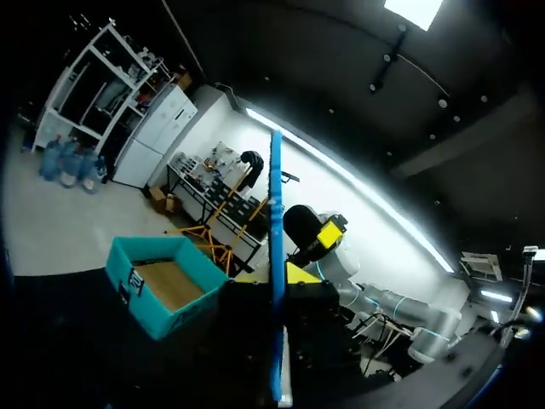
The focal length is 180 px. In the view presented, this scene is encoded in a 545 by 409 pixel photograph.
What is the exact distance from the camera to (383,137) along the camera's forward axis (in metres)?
2.73

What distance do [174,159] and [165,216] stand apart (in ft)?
3.58

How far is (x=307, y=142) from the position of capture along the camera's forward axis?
9.883 feet

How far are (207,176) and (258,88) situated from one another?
2188 millimetres

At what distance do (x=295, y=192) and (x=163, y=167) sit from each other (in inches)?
99.78

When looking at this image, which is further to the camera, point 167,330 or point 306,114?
point 306,114

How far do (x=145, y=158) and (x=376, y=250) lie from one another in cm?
451.7

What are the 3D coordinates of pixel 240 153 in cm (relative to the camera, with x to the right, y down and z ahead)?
(-70.7, -92.1, 341.6)

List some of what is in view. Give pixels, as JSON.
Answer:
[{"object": "insole", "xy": [275, 205]}]

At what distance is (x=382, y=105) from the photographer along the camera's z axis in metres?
2.13

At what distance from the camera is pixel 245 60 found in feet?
9.55

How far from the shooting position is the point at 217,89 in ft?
9.94

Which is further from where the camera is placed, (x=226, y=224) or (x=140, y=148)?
(x=226, y=224)

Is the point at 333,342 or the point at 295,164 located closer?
the point at 333,342

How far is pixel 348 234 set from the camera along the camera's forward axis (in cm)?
303.4

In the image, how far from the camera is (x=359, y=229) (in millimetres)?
3037

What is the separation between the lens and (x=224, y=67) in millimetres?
2832

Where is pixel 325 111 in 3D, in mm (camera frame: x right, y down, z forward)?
(975, -1764, 3146)
